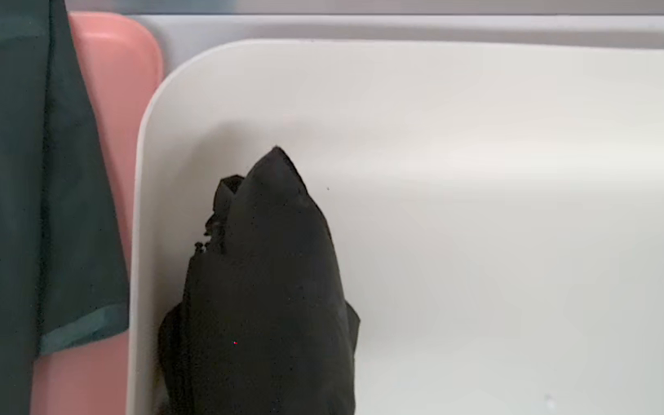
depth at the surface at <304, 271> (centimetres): 19.8
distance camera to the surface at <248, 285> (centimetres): 18.8
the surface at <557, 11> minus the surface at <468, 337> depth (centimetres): 14.6
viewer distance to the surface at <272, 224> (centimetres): 19.9
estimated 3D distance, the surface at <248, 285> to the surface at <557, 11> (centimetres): 33.0
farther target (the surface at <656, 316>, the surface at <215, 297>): surface at <656, 316>
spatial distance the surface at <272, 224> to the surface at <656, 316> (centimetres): 20.8
